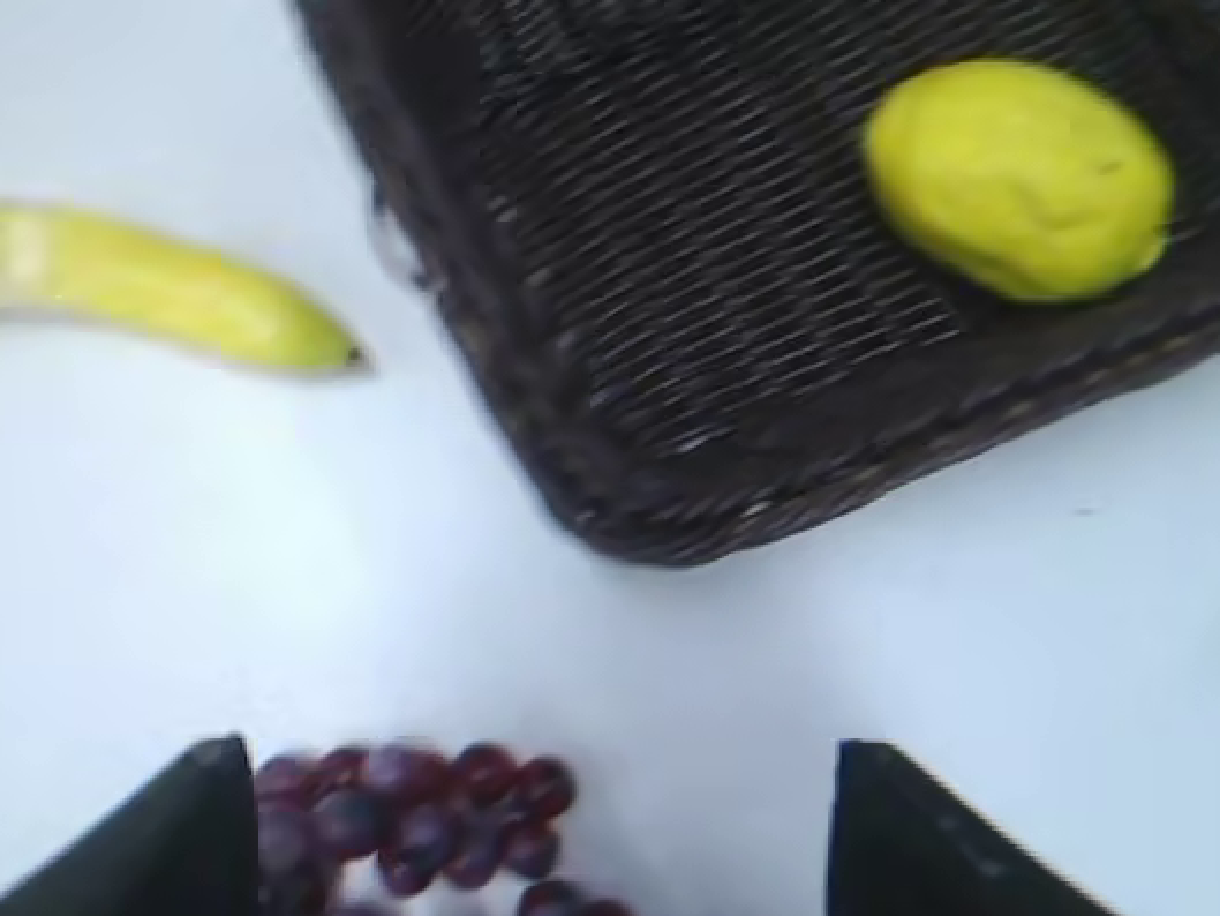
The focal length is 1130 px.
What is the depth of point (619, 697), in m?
0.344
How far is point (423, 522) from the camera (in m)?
0.346
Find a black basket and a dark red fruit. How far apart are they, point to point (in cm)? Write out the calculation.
Black basket: pixel (713, 356), depth ≈ 34.6 cm
Dark red fruit: pixel (483, 771), depth ≈ 32.5 cm
Gap in the image plane ≈ 14.0 cm
Depth gap = 34.6 − 32.5 = 2.1 cm
Straight-line distance = √(gap in the image plane² + depth gap²) = √(14.0² + 2.1²) = 14.2 cm
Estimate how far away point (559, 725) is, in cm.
34.2
